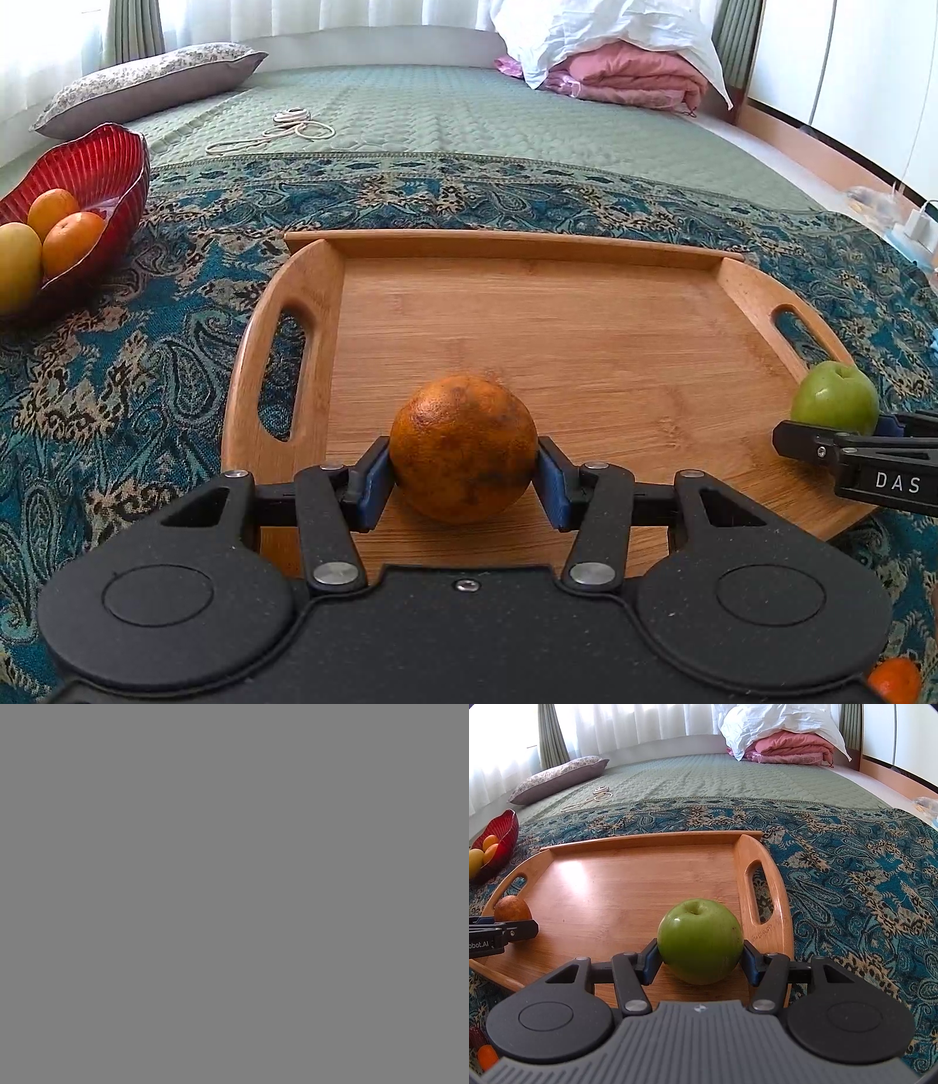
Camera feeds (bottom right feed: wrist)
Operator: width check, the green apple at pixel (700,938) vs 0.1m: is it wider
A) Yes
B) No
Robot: B)
